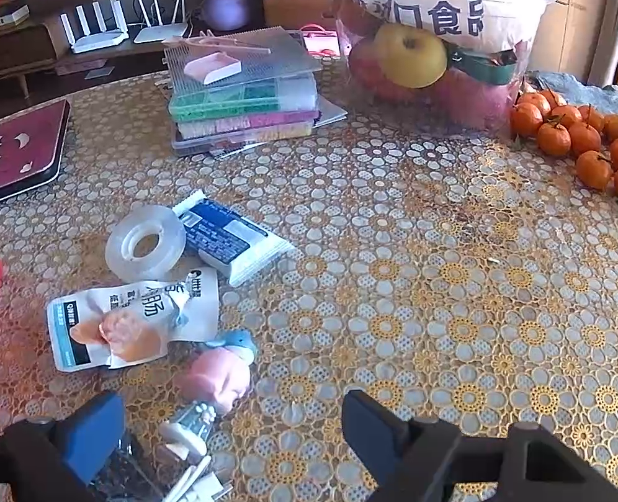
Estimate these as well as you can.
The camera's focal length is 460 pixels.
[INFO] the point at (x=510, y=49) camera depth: 358 millimetres
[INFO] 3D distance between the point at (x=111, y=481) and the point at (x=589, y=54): 1676 millimetres
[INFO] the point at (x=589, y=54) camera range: 1240 millimetres
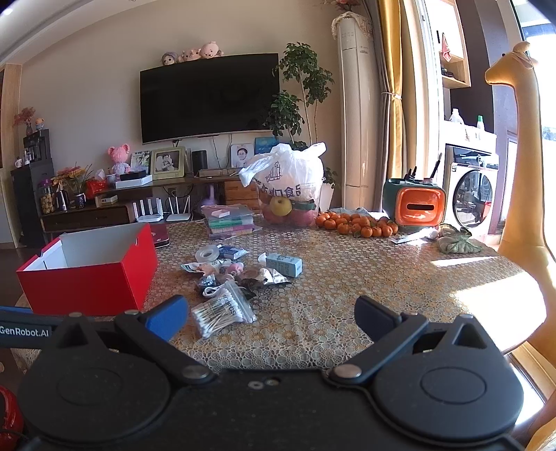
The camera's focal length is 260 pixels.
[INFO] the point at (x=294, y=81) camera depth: 1768 millimetres
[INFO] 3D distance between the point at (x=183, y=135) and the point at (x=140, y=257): 1836 millimetres
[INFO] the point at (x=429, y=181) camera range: 743 millimetres
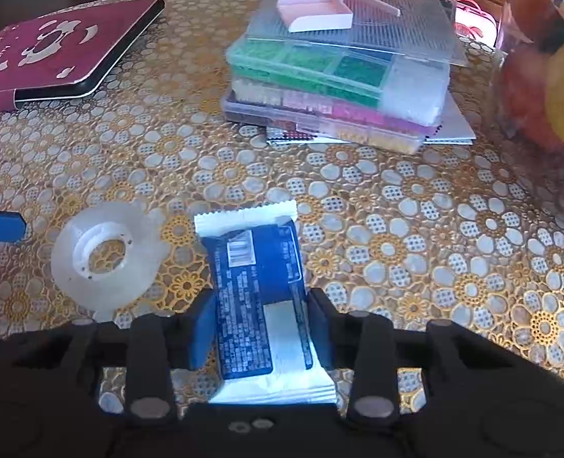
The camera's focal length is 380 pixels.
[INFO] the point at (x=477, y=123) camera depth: 241 millimetres
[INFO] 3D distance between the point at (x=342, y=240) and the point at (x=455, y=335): 110 millimetres
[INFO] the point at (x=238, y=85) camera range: 219 millimetres
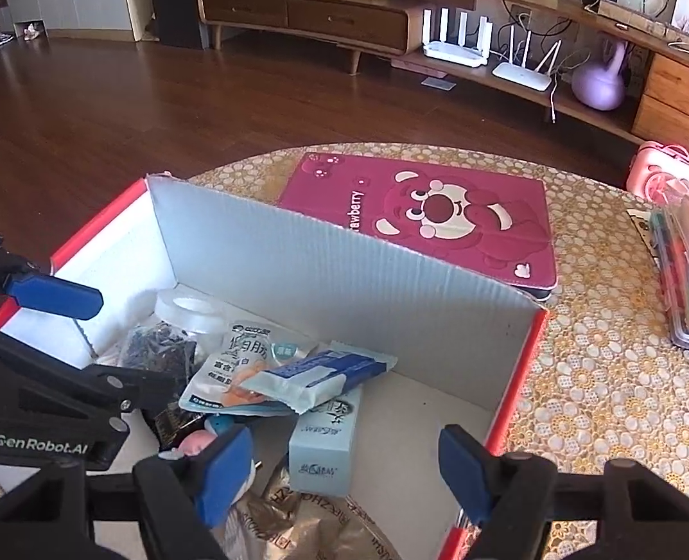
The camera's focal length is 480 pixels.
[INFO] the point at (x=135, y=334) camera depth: 306 millimetres
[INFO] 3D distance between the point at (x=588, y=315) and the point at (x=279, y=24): 1964 millimetres
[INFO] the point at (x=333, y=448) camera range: 223 millimetres
